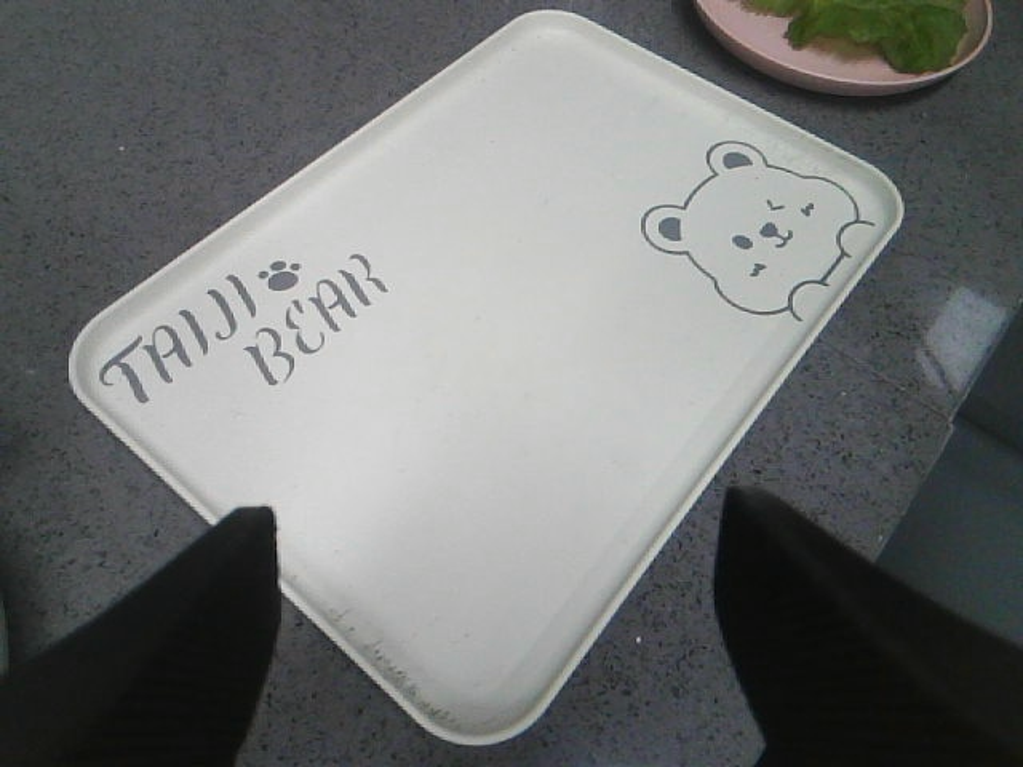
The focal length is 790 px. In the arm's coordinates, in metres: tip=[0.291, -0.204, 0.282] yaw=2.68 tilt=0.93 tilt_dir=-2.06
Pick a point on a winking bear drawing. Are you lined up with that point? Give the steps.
Winking bear drawing: pixel (761, 227)
Going straight down, the gripper lands at: (455, 721)
Offset right in the picture ≈ 0.161 m
Offset up in the picture ≈ 0.247 m
Picture right, in the arm's axes = (cos(yaw), sin(yaw)) = (cos(2.68), sin(2.68)) = (-0.895, 0.445)
Picture up, in the arm's axes = (-sin(yaw), cos(yaw)) = (-0.445, -0.895)
Move = offset right × picture right + offset up × picture up = 0.161 × (-0.895, 0.445) + 0.247 × (-0.445, -0.895) = (-0.254, -0.149) m
Target = tip + move = (0.291, -0.204) + (-0.254, -0.149) = (0.037, -0.353) m
Length of the move = √((-0.254)² + (-0.149)²) = 0.294 m
Lined up (within 0.02 m)? 0.294 ≥ 0.02, so no
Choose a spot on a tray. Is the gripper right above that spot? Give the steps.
Tray: pixel (481, 347)
Going straight down, the gripper lands at: (455, 721)
Offset right in the picture ≈ 0.009 m
Offset up in the picture ≈ 0.166 m
Picture right, in the arm's axes = (cos(yaw), sin(yaw)) = (cos(2.68), sin(2.68)) = (-0.895, 0.445)
Picture up, in the arm's axes = (-sin(yaw), cos(yaw)) = (-0.445, -0.895)
Move = offset right × picture right + offset up × picture up = 0.009 × (-0.895, 0.445) + 0.166 × (-0.445, -0.895) = (-0.082, -0.145) m
Target = tip + move = (0.291, -0.204) + (-0.082, -0.145) = (0.209, -0.349) m
Length of the move = √((-0.082)² + (-0.145)²) = 0.167 m
Lined up (within 0.02 m)? 0.167 ≥ 0.02, so no
